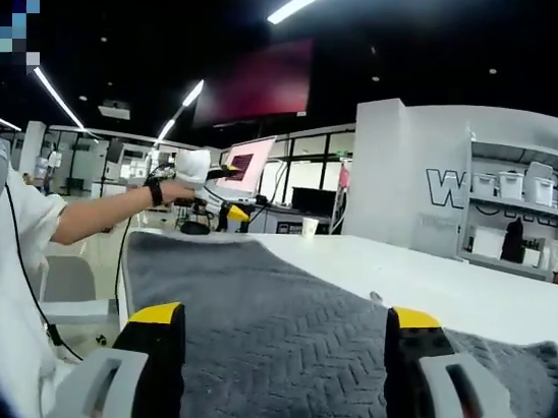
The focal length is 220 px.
- Tell me whether point [398, 179] is closer to the camera than point [159, 250].
- No
- Which is farther from the spot the photo was taken from, point [398, 153] or point [222, 202]?
- Point [398, 153]
- How far apart are point [415, 258] and point [365, 274] in real space, point to point?
- Approximately 45.7 centimetres
- Which is closer to where the photo was taken from, point [410, 275] or point [415, 258]?
- Point [410, 275]
- In this picture, how far from the camera is point [365, 274]?
- Approximately 47.6 centimetres
